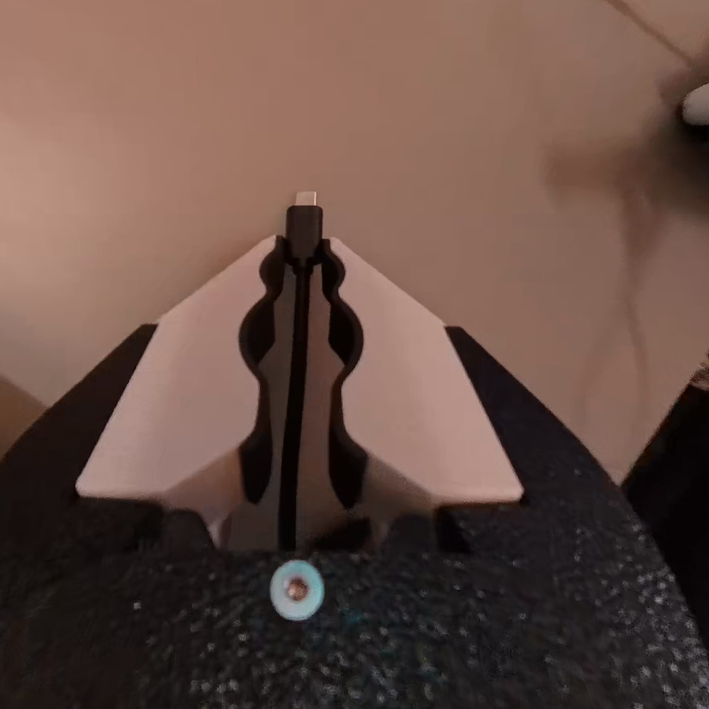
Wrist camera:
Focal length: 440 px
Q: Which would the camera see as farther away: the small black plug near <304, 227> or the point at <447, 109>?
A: the point at <447, 109>
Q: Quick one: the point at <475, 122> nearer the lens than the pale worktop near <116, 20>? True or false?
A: false
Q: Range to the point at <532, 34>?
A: 185 millimeters
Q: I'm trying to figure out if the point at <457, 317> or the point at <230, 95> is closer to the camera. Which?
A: the point at <230, 95>
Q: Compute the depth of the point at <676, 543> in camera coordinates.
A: 325 millimeters
